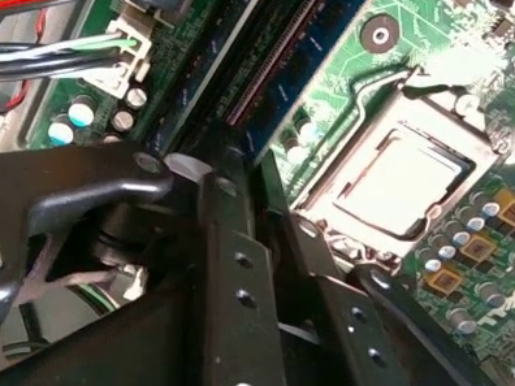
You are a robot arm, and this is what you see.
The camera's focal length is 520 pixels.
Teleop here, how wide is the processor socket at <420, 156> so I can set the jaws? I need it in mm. About 55 mm.
